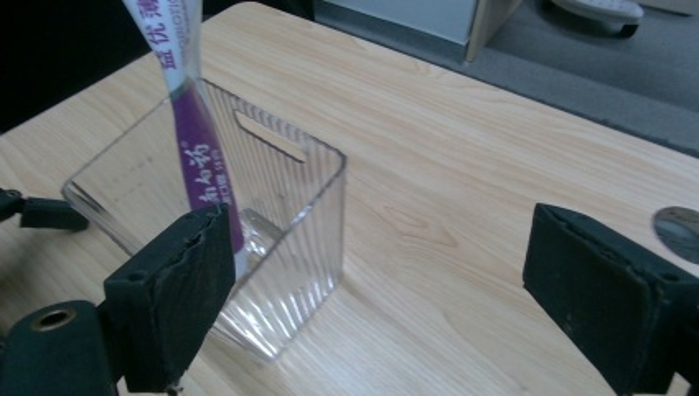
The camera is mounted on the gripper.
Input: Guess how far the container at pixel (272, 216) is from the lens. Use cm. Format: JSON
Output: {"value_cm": 26.0}
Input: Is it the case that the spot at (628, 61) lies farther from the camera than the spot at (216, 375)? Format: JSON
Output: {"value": true}
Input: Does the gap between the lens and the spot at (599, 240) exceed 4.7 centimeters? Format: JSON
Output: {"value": true}
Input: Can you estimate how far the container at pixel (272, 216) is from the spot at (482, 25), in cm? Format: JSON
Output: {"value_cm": 133.2}
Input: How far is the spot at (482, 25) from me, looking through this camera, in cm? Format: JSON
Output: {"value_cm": 129.6}
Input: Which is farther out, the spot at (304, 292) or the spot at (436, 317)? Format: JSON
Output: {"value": "spot at (436, 317)"}
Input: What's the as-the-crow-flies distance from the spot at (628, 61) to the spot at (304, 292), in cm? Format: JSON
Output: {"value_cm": 166.6}
